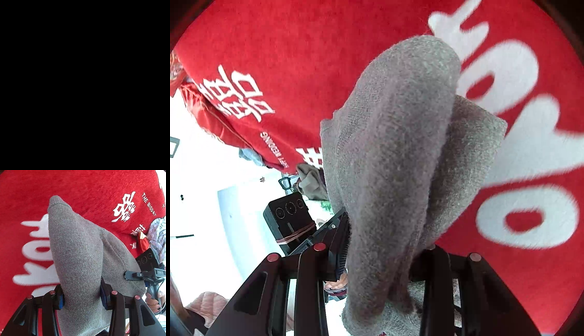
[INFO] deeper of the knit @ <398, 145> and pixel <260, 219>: pixel <260, 219>
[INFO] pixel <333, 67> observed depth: 8 inches
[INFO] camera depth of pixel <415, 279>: 3 inches
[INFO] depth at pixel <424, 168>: 3 inches
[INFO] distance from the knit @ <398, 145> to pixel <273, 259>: 4 inches
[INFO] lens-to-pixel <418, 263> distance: 3 inches
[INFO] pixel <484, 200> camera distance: 6 inches
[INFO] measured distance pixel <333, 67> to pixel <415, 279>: 11 inches
